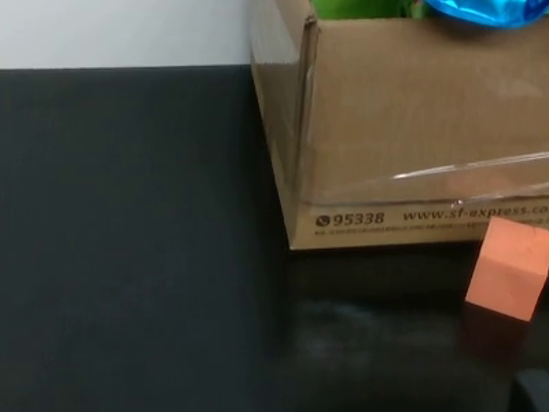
**How far away does the orange cube @ (509, 271) sit from the point where this was shot?**
18 inches

**Which is the closer of the two, the spot at pixel (332, 411) or the spot at pixel (188, 67)?**
the spot at pixel (332, 411)

**Give the depth of the spot at pixel (309, 125) relative to the camera.**
17 inches

**the depth at the spot at pixel (324, 361)?**
17 inches

